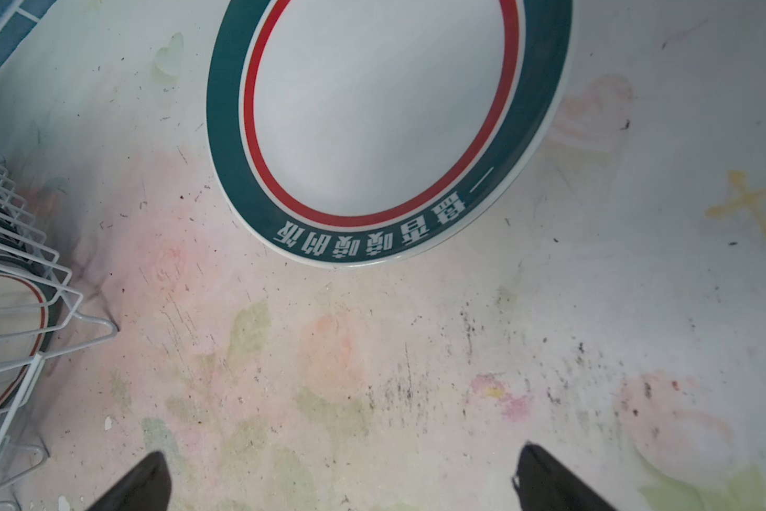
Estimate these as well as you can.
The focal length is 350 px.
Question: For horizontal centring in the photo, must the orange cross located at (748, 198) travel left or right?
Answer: left

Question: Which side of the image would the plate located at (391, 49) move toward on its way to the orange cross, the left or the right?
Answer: right

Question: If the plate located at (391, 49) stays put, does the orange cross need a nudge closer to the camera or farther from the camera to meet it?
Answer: farther

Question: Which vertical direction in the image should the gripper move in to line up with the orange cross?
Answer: up

